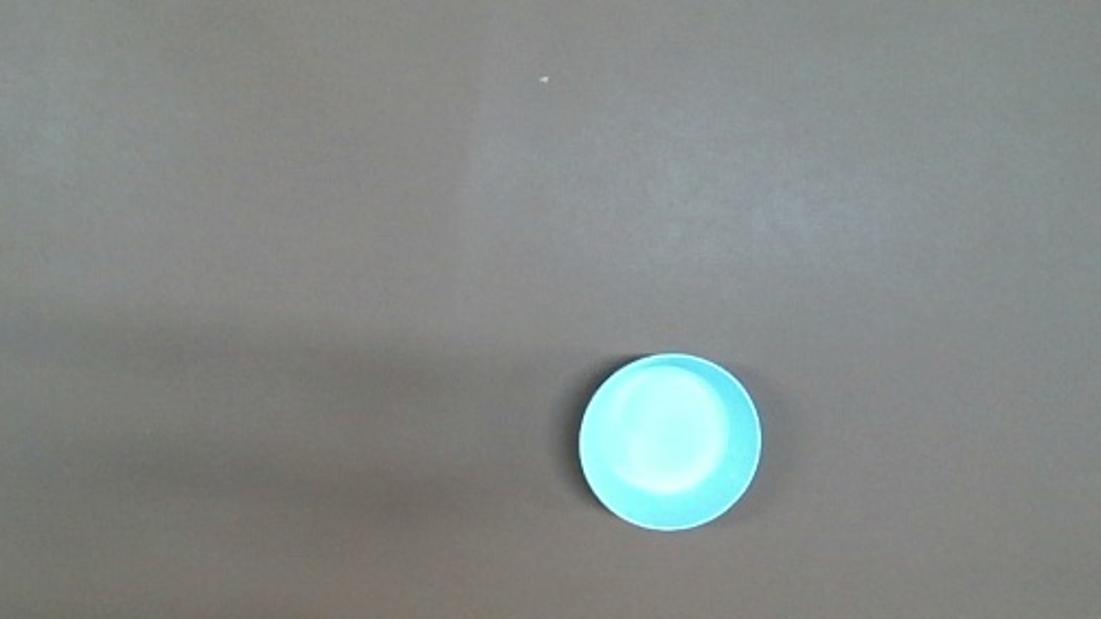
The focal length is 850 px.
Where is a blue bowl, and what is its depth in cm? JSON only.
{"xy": [672, 429], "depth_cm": 58.9}
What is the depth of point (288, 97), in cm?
57.2
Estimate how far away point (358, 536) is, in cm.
62.8
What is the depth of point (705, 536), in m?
0.61
